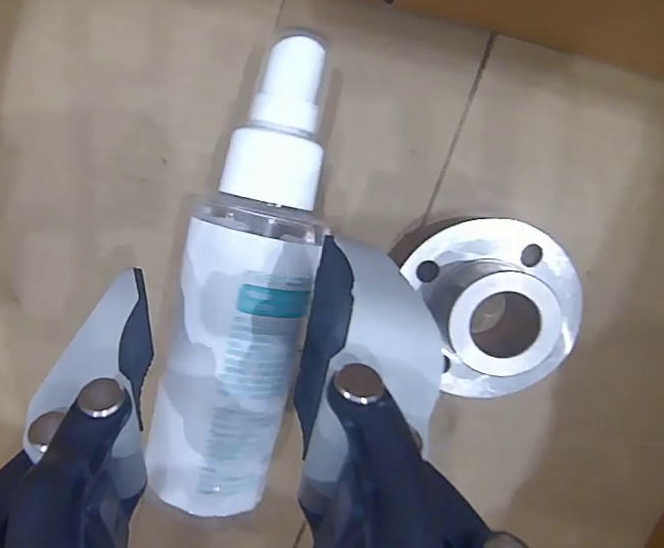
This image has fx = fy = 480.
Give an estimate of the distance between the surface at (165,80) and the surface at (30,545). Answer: That's roughly 13.3cm.
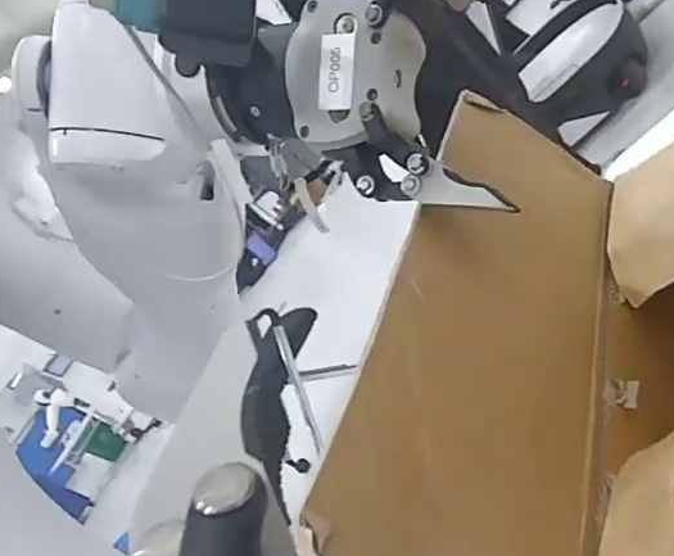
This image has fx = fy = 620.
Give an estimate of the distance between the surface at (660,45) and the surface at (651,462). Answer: That's roughly 241.6cm.
